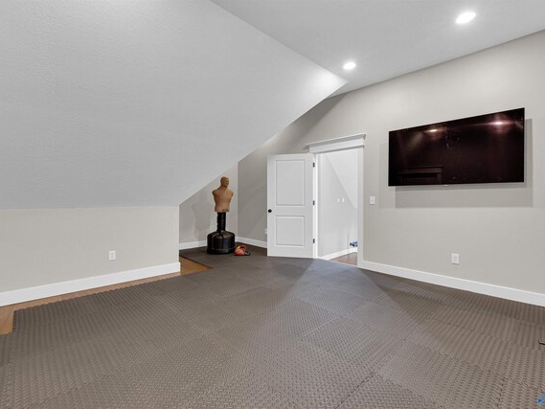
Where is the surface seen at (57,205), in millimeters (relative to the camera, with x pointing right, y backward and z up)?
(-2486, -3173, -12)

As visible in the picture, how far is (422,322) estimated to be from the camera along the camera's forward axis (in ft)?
8.18

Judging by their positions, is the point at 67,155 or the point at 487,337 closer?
the point at 487,337

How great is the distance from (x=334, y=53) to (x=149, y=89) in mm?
2073

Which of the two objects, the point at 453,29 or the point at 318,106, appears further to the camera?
the point at 318,106

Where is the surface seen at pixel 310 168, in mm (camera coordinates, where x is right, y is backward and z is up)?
(682, -4936, 649)

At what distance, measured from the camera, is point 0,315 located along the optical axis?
8.62ft

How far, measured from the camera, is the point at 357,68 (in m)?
3.60

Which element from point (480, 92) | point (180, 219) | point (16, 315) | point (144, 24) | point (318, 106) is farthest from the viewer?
point (180, 219)

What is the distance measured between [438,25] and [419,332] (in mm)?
2848

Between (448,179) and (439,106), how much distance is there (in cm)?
95

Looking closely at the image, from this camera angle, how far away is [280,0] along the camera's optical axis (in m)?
2.29

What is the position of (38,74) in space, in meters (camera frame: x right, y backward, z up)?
(-1.71, -2.00, 0.95)

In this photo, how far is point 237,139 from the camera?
3601 mm

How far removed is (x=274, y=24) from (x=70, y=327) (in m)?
3.30

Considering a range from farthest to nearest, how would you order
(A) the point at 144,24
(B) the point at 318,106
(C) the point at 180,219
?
1. (C) the point at 180,219
2. (B) the point at 318,106
3. (A) the point at 144,24

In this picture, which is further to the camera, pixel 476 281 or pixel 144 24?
pixel 476 281

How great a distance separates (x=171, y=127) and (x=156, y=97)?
1.30 feet

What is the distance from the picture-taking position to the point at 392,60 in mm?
3403

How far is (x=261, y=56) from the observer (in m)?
2.88

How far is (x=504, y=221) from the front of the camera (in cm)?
305

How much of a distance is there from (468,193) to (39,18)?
426cm

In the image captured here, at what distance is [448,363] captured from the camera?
6.16 feet
